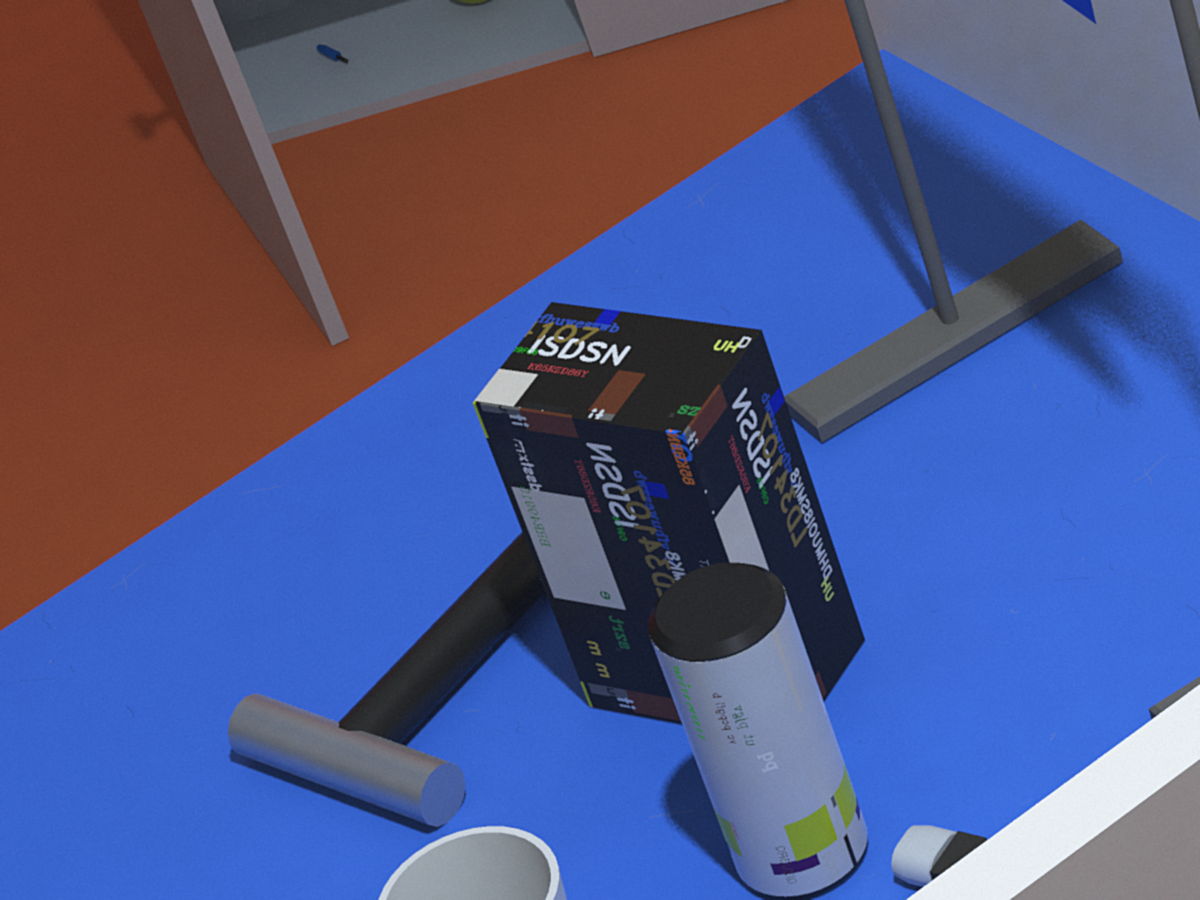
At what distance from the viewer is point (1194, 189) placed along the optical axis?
6.673 ft

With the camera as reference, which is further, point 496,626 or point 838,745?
point 496,626

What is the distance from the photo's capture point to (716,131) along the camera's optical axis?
139.75 inches

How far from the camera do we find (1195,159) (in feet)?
6.618

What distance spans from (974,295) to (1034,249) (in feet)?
0.121

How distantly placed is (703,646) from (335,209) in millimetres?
1937

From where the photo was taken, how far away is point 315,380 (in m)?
3.448

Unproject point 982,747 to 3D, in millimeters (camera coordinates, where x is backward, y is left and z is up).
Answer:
(-1827, -150, -117)

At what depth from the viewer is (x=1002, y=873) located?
111.5 centimetres

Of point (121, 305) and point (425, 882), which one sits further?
point (121, 305)

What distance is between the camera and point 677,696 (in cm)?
173.7

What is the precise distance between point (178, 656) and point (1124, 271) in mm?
445

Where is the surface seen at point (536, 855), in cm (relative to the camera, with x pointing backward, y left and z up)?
(-170.1, 2.3, -14.8)

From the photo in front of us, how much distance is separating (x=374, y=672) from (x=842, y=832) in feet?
0.896

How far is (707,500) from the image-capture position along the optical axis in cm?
177.9

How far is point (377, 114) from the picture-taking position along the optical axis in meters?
3.703

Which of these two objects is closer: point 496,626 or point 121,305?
point 496,626
